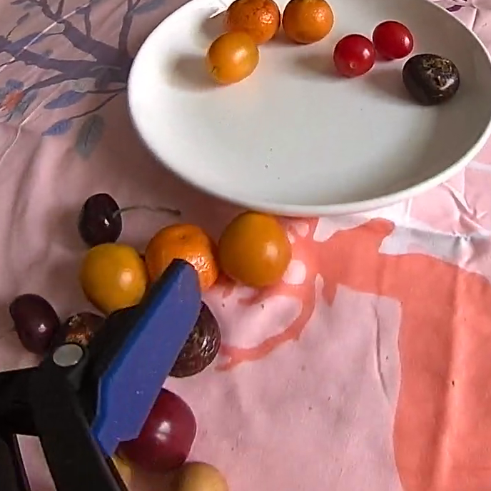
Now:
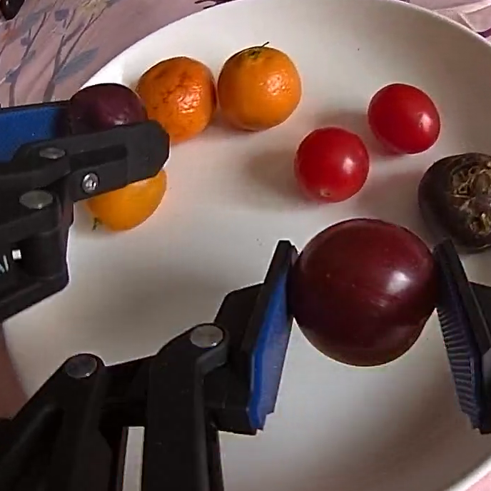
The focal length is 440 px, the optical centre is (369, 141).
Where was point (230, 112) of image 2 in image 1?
[289, 30]
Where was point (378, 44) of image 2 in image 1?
[378, 4]
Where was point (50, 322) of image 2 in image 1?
[161, 128]
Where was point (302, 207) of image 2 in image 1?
[337, 80]
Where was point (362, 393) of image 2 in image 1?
[373, 163]
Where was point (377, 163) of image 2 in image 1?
[377, 62]
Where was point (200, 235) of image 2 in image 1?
[269, 91]
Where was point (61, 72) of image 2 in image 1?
[136, 9]
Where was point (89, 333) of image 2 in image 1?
[188, 138]
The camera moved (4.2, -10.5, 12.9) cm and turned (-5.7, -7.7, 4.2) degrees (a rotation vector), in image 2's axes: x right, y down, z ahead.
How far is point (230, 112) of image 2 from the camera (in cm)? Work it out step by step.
Match in image 1: (289, 30)
Lens distortion: too large to triangulate
Depth by eye ≈ 20.0 cm
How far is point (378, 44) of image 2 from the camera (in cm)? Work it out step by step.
Match in image 1: (378, 4)
Lens distortion: too large to triangulate
Depth by eye ≈ 23.0 cm
